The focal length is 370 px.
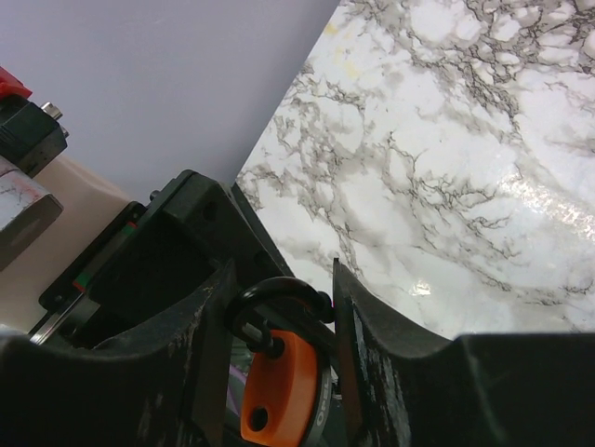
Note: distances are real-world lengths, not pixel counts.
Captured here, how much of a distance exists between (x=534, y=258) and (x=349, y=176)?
229 mm

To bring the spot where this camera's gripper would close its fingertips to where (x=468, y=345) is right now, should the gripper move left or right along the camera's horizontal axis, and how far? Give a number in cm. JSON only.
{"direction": "right", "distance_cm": 2.2}

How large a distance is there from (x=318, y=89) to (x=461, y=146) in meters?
0.261

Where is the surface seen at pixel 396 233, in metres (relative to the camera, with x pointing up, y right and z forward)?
(-0.008, 0.103, 0.391)

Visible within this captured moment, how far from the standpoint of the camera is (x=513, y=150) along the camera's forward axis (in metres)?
0.321

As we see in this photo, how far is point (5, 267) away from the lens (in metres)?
0.112

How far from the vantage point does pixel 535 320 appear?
280 mm

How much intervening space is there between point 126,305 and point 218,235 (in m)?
0.043

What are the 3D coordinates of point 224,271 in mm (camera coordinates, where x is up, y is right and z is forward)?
(-17, -28, 137)

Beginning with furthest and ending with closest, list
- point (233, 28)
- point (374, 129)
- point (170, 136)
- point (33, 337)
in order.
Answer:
point (170, 136) → point (233, 28) → point (374, 129) → point (33, 337)

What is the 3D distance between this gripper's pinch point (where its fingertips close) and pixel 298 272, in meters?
0.342

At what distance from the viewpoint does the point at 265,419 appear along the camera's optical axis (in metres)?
0.142

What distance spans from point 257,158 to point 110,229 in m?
0.505

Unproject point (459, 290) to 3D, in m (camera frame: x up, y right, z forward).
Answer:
(-0.058, 0.144, 0.328)

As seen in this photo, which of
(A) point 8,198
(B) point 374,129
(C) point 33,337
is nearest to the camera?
(A) point 8,198

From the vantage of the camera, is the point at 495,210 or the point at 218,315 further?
the point at 495,210

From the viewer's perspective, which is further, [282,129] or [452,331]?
[282,129]

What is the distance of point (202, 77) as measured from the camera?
1.867ft

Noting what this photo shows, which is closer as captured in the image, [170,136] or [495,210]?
[495,210]

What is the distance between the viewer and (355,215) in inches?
17.23

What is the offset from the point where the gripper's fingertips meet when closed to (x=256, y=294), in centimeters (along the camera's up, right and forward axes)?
(-0.2, -0.8, -3.2)

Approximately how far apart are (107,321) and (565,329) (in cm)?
30.0

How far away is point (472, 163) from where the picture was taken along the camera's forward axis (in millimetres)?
346

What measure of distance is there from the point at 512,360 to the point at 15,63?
615 mm

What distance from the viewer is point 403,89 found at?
0.427 m

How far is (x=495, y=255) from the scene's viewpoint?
0.312m

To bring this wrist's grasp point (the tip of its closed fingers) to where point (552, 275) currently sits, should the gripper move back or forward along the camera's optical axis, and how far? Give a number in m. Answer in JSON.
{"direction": "forward", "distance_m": 0.130}
